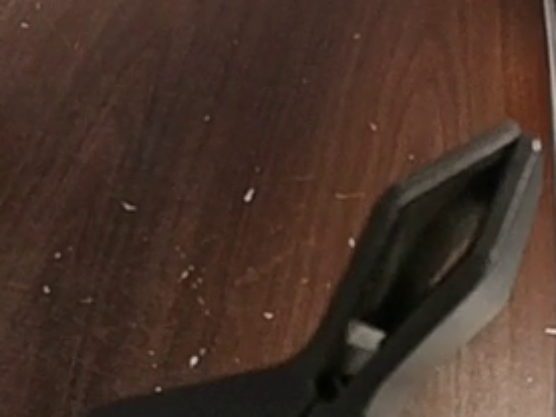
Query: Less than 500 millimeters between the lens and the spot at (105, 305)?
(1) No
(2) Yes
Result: (2) Yes
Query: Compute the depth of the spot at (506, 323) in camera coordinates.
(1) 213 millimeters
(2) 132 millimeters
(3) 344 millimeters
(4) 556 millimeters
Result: (3) 344 millimeters
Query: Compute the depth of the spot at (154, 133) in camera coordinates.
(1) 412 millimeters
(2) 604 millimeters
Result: (1) 412 millimeters
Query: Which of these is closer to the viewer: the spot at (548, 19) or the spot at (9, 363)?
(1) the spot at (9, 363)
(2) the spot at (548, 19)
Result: (1) the spot at (9, 363)
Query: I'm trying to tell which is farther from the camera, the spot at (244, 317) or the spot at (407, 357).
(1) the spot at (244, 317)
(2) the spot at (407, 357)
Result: (1) the spot at (244, 317)
